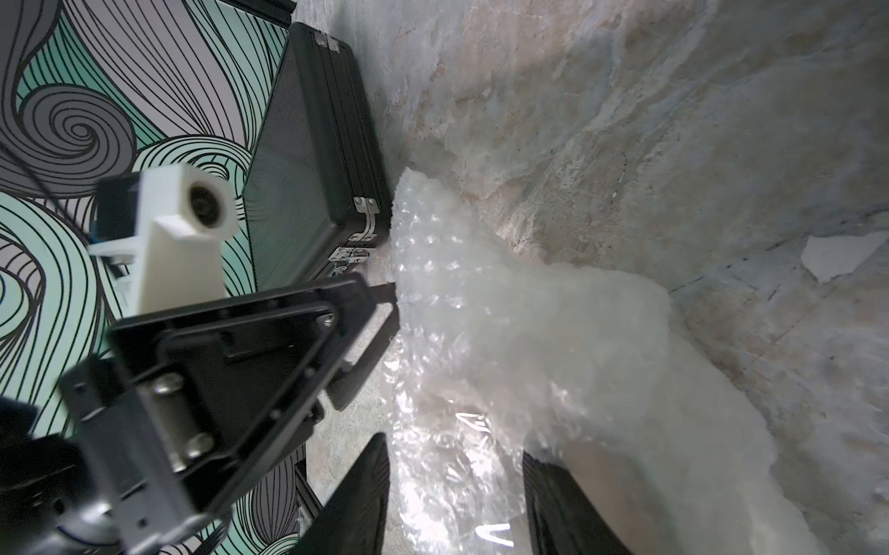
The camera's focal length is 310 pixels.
1. State whether the black case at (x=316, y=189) appears left or right of the gripper.
left
2. Gripper-frame vertical error to the black case?
2.6 centimeters up
3. Teleop check — nudging the hand 40 centimeters forward, would it still be short of the black case? Return a boolean.
false
